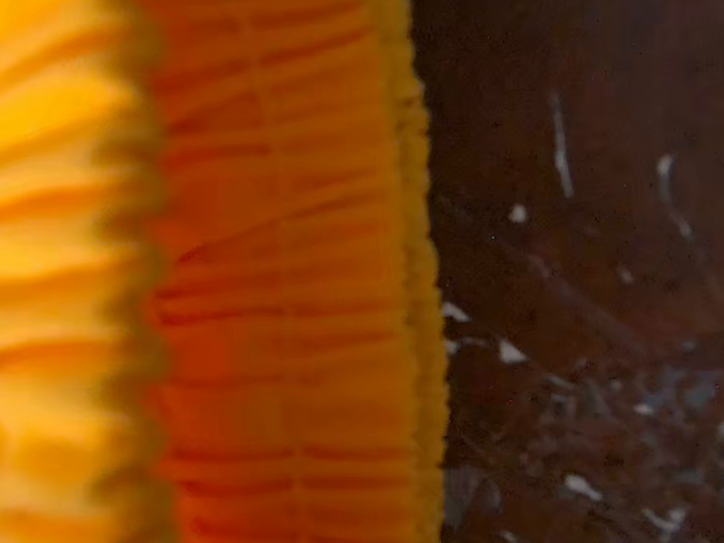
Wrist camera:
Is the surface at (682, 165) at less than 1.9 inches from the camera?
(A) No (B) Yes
(A) No
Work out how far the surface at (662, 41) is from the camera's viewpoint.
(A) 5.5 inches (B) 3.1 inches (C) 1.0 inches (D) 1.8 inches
(B) 3.1 inches
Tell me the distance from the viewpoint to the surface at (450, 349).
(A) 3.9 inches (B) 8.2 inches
(A) 3.9 inches
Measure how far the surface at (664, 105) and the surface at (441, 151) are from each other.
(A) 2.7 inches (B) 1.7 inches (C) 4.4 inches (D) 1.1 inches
(D) 1.1 inches
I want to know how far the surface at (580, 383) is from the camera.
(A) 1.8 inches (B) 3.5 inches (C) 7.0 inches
(B) 3.5 inches
